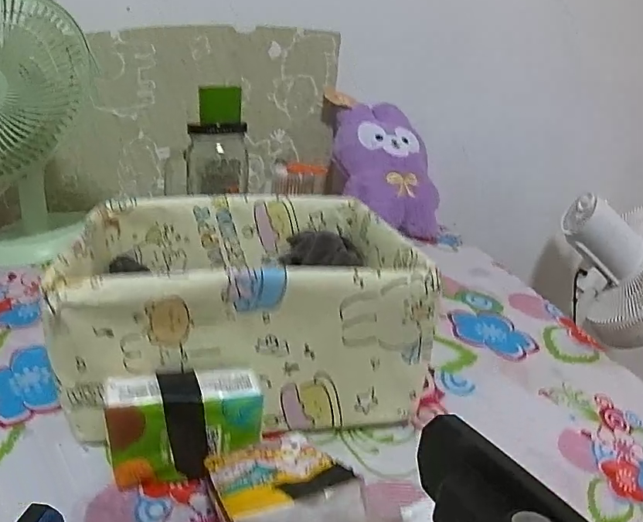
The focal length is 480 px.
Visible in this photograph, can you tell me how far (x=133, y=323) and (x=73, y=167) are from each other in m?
0.540

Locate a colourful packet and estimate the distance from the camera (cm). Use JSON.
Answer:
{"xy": [293, 506], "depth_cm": 14.2}

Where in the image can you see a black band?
(184,420)

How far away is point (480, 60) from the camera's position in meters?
0.737

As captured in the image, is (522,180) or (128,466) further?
(522,180)

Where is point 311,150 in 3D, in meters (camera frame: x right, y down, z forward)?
(-0.012, -0.171, 0.723)

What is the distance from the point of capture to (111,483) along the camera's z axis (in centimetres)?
20.1

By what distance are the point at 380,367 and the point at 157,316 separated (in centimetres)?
11.7

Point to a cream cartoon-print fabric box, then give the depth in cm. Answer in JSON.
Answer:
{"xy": [239, 343], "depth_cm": 21.8}

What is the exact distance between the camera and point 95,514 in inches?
7.14

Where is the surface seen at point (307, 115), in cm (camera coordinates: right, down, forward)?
(-1.5, -22.3, 70.2)

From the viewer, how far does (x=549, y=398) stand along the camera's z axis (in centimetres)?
31.0

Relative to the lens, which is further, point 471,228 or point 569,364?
point 471,228

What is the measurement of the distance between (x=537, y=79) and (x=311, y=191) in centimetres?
49.7

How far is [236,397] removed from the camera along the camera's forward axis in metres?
0.200

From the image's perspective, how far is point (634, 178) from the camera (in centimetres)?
90.9

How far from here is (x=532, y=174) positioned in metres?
0.838

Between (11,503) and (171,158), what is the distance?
567mm

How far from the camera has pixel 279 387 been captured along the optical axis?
23.3 cm

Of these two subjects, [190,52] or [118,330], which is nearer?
[118,330]
